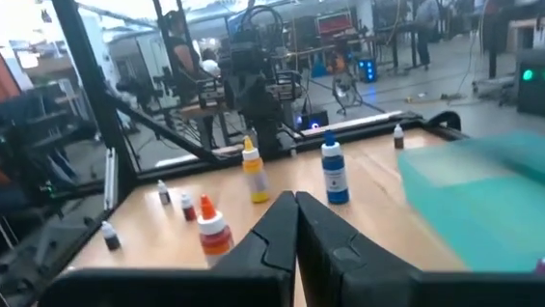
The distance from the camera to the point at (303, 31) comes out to 453.2 cm.
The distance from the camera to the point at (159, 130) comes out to 73.3 cm.
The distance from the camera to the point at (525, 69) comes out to 319.6 cm.
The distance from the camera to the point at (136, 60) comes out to 267.9 cm.
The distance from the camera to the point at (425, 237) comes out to 37.5 cm.
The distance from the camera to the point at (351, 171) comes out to 60.8 cm.
